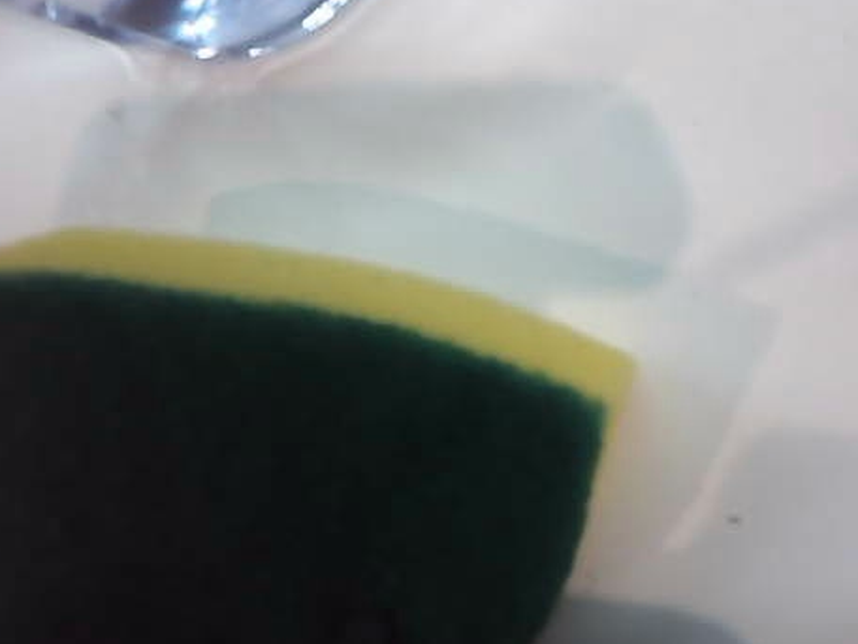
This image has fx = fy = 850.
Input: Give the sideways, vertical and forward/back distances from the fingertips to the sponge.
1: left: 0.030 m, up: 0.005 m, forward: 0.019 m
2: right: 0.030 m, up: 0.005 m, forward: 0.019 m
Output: 1
